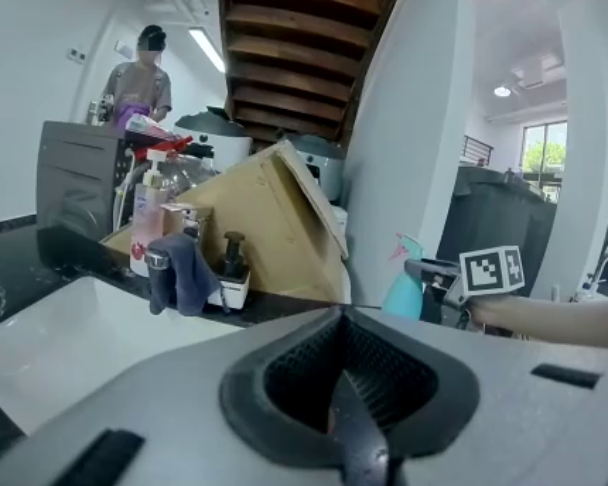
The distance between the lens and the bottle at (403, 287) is 0.393 m.
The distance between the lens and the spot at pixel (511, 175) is 0.578 m.
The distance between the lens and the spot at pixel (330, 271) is 0.492 m.
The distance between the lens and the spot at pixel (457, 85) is 0.488 m.
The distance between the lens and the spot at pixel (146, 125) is 0.653 m.
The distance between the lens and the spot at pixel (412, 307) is 0.381 m.
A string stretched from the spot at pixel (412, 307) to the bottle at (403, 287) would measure 0.042 m.
